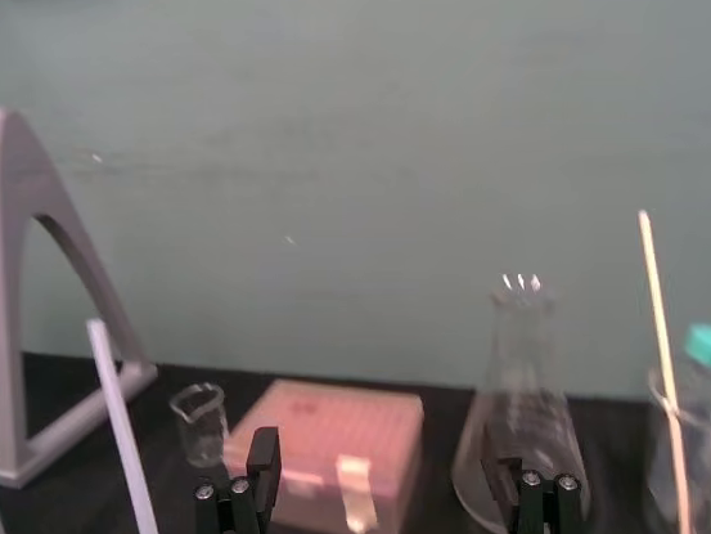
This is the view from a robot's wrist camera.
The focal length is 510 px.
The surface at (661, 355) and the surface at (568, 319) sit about thirty-nine centimetres from each other.
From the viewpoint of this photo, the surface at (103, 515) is thirty-five centimetres away.
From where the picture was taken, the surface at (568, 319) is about sixty-seven centimetres away.
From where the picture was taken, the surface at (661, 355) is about thirty centimetres away.
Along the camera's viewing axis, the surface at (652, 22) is fifty-three centimetres out.
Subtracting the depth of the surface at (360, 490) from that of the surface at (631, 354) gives thirty-seven centimetres.
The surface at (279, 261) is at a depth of seventy-seven centimetres.
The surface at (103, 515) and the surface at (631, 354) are sixty-three centimetres apart.
